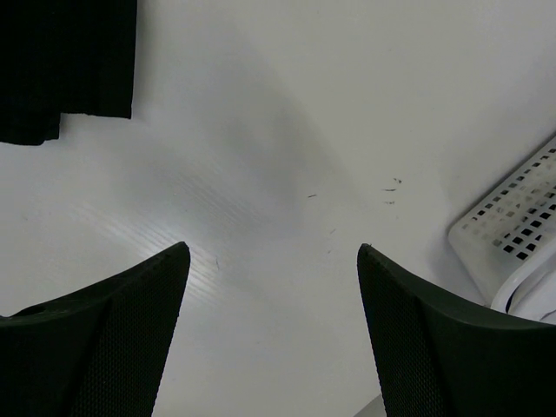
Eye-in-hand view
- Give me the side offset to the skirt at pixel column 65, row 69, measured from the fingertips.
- 112 millimetres left
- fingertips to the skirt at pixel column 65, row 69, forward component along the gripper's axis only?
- about 88 millimetres
